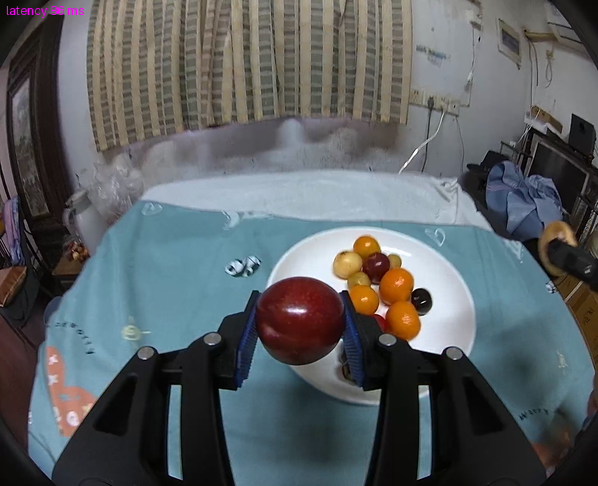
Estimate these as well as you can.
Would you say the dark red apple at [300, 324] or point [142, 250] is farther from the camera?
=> Point [142, 250]
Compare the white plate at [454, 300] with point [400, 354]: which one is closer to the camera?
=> Point [400, 354]
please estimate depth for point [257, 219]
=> Around 41.5 cm
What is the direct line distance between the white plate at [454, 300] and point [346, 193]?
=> Around 32.4 cm
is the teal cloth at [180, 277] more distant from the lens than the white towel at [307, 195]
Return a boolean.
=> False
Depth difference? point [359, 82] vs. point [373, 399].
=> Around 53.3 cm
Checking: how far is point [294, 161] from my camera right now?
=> Around 101.6 cm
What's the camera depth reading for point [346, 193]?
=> Around 49.5 cm
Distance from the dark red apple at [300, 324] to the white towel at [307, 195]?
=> Around 42.5 cm
